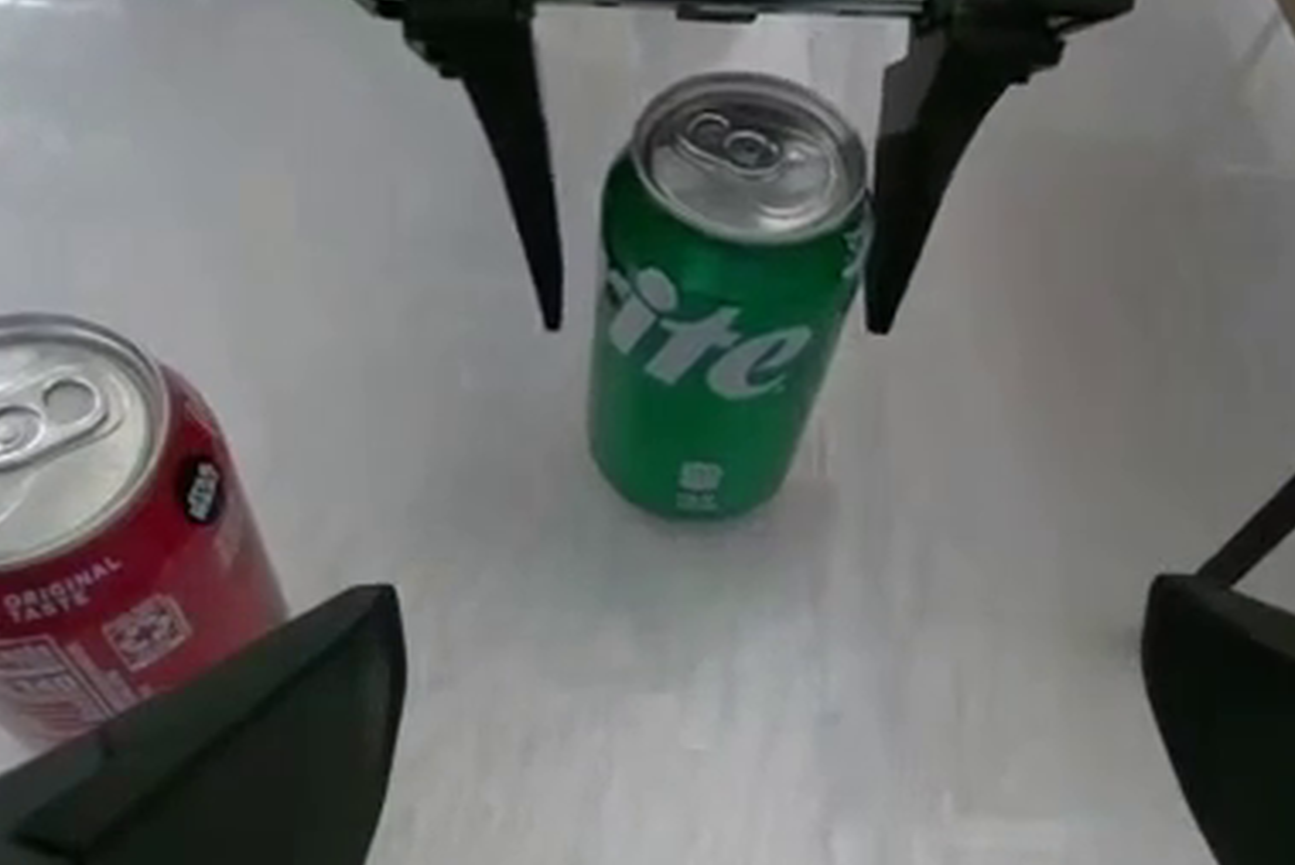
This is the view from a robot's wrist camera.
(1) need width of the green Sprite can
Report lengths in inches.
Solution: 2.4 in
